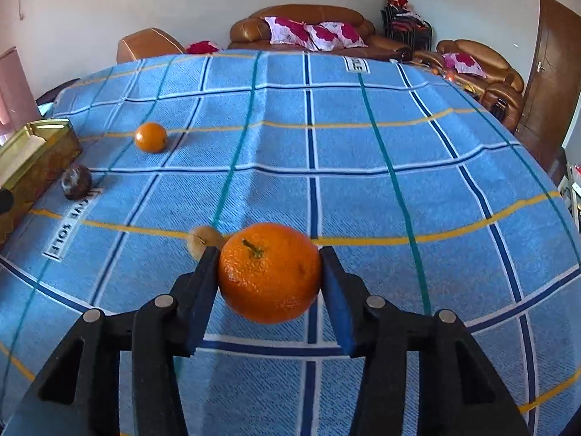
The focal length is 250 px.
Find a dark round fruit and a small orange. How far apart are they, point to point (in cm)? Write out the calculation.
Dark round fruit: at (76, 180), depth ≈ 21.2 cm
Small orange: at (269, 267), depth ≈ 9.4 cm
Offset across the image ≈ 20.8 cm
Depth offset = 21.2 - 9.4 = 11.8 cm
Total distance = √(offset across the image² + depth offset²) = √(20.8² + 11.8²) = 23.9 cm
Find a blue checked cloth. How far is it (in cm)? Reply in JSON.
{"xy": [381, 161], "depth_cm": 23.3}
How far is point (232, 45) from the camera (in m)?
2.254
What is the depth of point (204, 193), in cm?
21.7
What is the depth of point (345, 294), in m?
0.079
